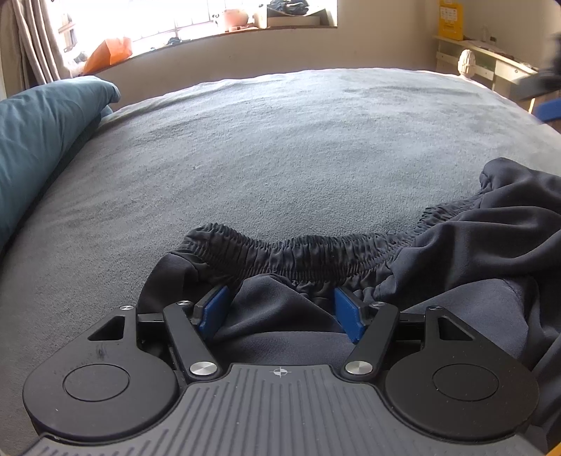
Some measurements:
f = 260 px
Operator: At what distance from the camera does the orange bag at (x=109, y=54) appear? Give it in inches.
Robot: 32.4
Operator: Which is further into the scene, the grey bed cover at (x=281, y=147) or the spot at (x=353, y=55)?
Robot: spot at (x=353, y=55)
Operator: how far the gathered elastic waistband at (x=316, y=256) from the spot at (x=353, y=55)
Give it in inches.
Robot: 55.1
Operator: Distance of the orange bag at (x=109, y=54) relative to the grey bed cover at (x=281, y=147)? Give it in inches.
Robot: 49.0
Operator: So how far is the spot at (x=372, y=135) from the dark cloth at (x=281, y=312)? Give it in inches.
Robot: 10.1
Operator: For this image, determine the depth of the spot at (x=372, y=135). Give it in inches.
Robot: 11.5
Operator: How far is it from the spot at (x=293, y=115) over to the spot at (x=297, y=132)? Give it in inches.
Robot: 2.3
